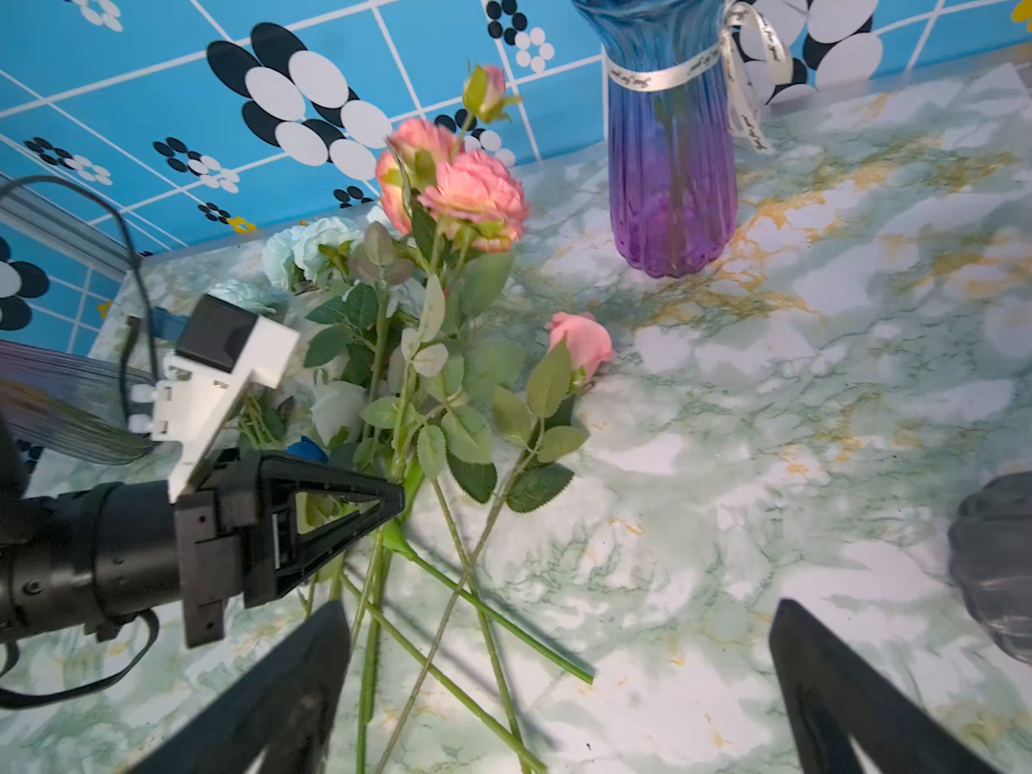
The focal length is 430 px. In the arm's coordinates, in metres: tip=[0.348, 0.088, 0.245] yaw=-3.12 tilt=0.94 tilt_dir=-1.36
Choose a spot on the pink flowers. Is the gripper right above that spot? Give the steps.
Pink flowers: pixel (473, 195)
Spot straight below the gripper: (637, 612)
Offset right in the picture ≈ -0.057 m
Offset up in the picture ≈ 0.190 m
Picture right, in the arm's axes = (cos(yaw), sin(yaw)) = (cos(-3.12), sin(-3.12)) = (-1.000, -0.022)
Picture up, in the arm's axes = (-sin(yaw), cos(yaw)) = (0.022, -1.000)
Move = offset right * picture right + offset up * picture up = -0.057 * (-1.000, -0.022) + 0.190 * (0.022, -1.000) = (0.061, -0.189) m
New position = tip + move = (0.348, 0.088) + (0.061, -0.189) = (0.409, -0.101) m
Length of the move = sqrt(0.061^2 + (-0.189)^2) = 0.199 m
Lined up (within 0.02 m)? 0.199 >= 0.02, so no
